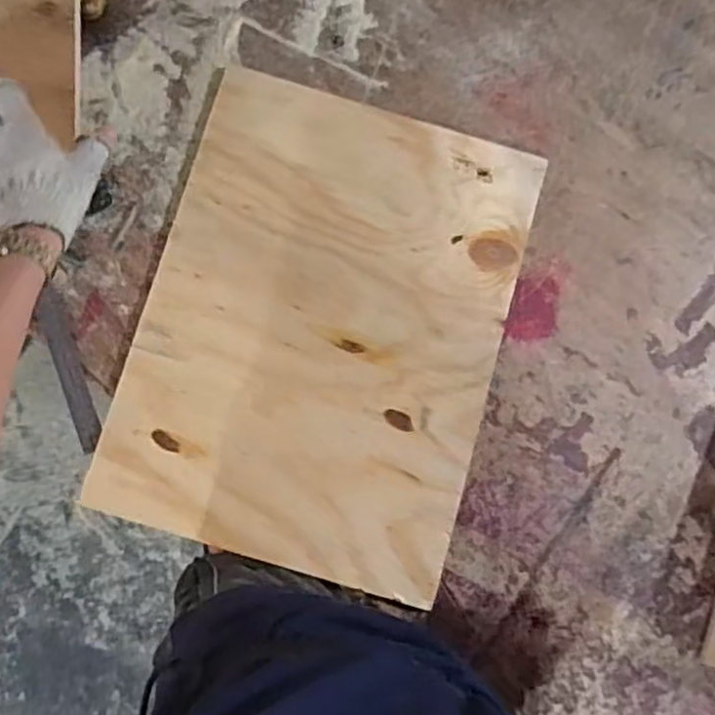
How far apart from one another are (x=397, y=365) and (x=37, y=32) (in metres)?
0.446

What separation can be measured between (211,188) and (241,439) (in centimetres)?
24.7

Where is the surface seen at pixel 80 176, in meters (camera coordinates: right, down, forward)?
(-0.223, -0.145, 0.542)

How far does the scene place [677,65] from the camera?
2.550 ft

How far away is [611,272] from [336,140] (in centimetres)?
30.9

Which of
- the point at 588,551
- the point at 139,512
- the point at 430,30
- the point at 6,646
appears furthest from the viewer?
the point at 6,646

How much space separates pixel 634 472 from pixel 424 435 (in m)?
0.207

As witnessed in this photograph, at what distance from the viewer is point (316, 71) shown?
721 millimetres

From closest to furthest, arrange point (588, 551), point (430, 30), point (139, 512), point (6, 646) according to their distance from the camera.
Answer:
point (139, 512)
point (588, 551)
point (430, 30)
point (6, 646)

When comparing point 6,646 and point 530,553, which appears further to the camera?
point 6,646

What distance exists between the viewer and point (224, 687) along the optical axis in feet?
1.295

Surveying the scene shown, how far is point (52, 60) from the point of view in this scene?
1.998ft

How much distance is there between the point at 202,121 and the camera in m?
0.694

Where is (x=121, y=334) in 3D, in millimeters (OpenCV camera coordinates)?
(-229, -22, 655)

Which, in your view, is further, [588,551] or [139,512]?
[588,551]

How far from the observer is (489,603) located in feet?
2.162

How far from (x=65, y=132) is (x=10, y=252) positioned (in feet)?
0.611

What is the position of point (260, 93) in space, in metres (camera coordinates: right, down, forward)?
(-0.100, -0.266, 0.699)

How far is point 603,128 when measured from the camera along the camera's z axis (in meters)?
0.755

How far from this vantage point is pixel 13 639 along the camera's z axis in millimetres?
1255

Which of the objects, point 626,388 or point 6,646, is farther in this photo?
point 6,646

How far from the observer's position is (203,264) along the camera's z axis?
0.666m

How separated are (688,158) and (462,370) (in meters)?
0.332
